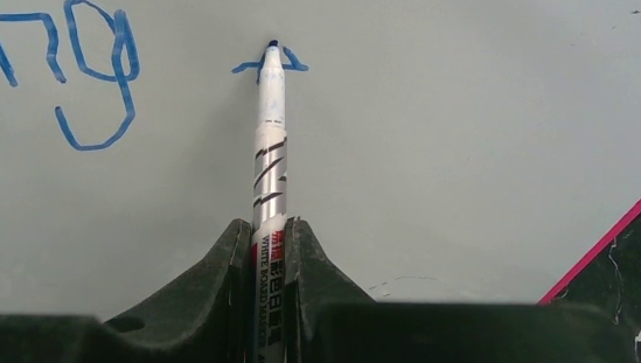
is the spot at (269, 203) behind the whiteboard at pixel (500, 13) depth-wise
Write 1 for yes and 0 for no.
0
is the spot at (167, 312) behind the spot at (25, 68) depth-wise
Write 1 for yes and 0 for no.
0
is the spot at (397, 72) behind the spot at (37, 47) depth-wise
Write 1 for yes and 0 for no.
1
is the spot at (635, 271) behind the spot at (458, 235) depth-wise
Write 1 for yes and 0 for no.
1
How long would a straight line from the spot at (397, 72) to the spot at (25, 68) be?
about 0.130 meters
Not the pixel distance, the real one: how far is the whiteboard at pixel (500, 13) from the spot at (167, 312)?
about 0.149 meters
